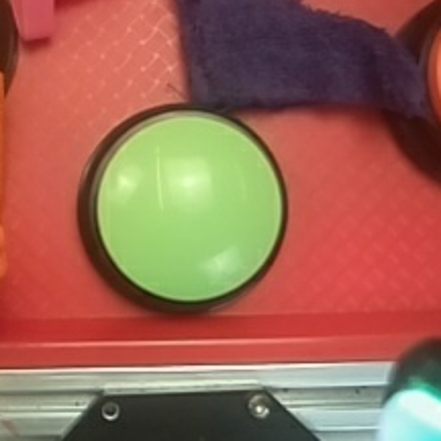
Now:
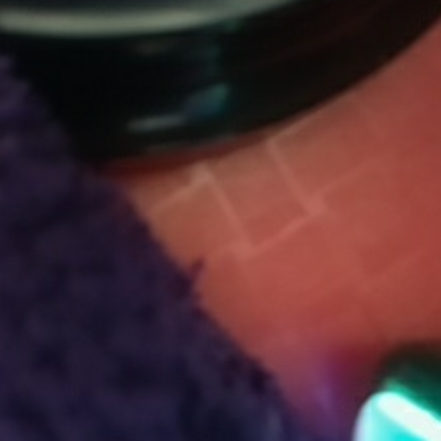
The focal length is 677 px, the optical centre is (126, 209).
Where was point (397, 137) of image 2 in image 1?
out of view
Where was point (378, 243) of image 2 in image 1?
out of view
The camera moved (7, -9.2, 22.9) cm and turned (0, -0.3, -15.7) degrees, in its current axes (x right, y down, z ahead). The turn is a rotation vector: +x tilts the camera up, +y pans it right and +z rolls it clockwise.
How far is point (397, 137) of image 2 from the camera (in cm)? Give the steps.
Same point in image 1: out of view, so can't triangulate
Estimated depth ≈ 6.6 cm
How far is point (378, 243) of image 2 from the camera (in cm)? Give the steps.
Same point in image 1: out of view, so can't triangulate
Estimated depth ≈ 6.5 cm
